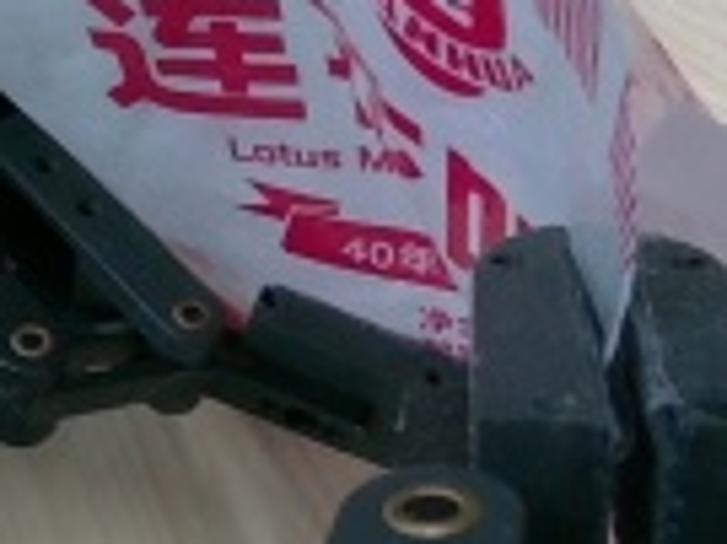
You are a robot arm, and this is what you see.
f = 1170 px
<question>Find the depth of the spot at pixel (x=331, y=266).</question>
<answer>roughly 6.6 in</answer>
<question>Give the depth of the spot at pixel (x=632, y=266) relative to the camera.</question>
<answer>roughly 3.7 in</answer>
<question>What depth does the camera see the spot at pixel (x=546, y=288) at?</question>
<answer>roughly 3.7 in</answer>
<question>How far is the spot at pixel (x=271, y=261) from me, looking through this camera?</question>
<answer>roughly 6.7 in</answer>
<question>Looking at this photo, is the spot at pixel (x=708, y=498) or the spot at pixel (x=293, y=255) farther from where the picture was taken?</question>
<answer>the spot at pixel (x=293, y=255)</answer>
